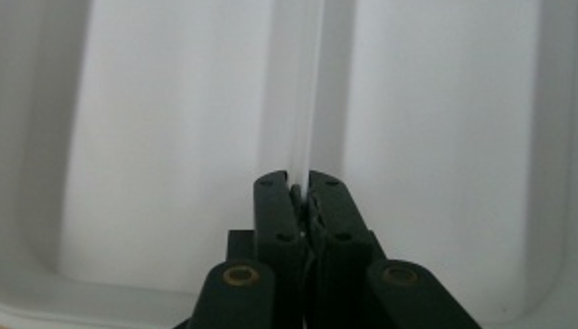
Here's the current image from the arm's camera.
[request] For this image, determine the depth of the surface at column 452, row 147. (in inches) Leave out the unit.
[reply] 6.9
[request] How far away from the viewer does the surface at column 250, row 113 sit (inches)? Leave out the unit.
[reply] 6.5
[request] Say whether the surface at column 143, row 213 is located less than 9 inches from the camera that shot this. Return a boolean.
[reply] True
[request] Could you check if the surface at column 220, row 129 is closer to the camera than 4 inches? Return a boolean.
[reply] False
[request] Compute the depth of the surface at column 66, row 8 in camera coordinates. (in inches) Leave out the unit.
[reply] 6.4
